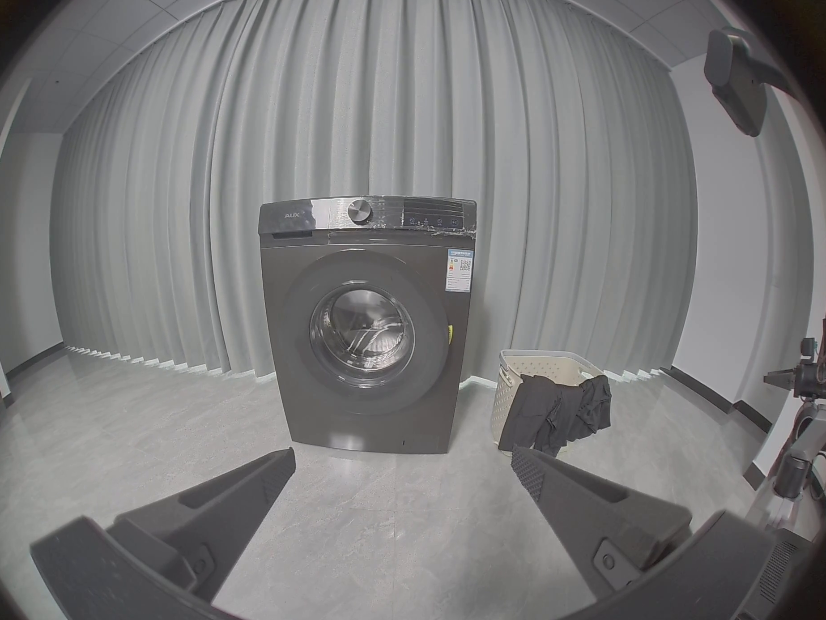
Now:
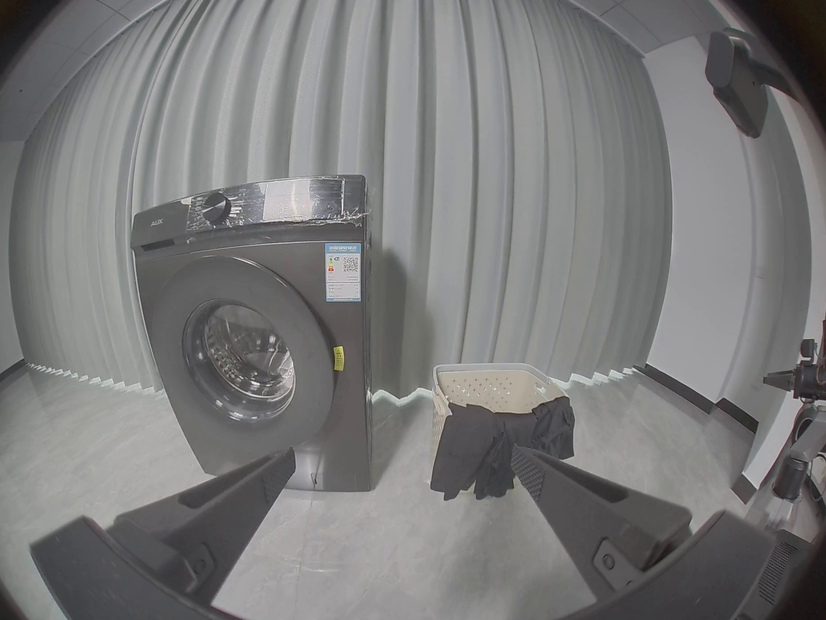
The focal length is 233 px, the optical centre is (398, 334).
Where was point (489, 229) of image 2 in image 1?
[539, 238]
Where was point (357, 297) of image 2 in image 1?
[467, 289]
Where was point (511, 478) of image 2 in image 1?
[564, 437]
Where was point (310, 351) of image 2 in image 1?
[430, 328]
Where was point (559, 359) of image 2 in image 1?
[593, 356]
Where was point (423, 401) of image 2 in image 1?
[476, 386]
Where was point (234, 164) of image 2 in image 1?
[320, 167]
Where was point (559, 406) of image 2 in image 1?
[601, 381]
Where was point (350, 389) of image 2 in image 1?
[452, 359]
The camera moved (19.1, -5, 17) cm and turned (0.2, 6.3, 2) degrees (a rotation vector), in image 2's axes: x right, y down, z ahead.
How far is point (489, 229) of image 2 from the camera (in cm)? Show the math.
Match in image 1: (539, 238)
Lens distortion: too large to triangulate
Depth ~ 95.3 cm
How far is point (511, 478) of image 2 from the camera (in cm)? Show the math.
Match in image 1: (564, 437)
Lens distortion: too large to triangulate
Depth ~ 50.3 cm
